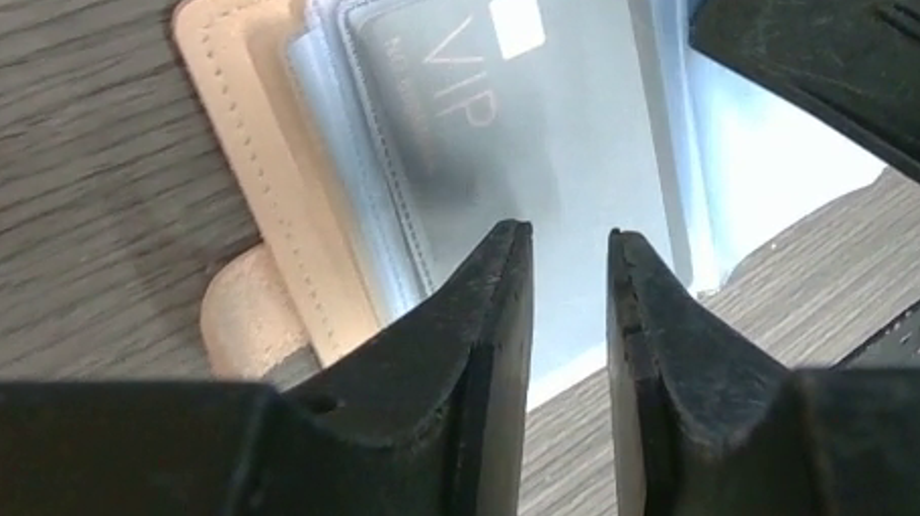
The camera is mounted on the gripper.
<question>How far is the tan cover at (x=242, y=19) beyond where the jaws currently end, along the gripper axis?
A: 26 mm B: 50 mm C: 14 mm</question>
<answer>C</answer>
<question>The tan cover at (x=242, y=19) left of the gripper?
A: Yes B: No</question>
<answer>A</answer>
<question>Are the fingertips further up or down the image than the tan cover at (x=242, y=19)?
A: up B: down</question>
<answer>B</answer>
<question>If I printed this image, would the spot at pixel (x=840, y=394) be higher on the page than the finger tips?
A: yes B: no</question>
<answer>B</answer>
